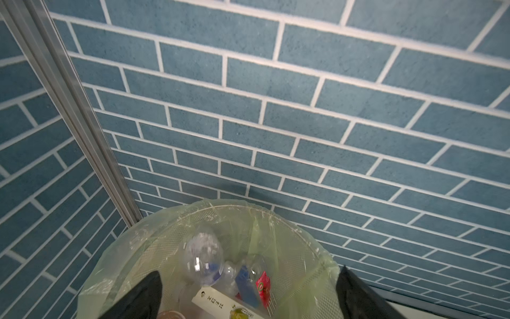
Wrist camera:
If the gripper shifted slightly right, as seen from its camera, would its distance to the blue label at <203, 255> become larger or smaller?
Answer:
larger
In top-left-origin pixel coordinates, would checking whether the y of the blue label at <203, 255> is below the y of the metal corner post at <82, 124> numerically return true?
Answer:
no
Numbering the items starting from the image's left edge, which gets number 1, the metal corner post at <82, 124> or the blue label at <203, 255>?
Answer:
the metal corner post
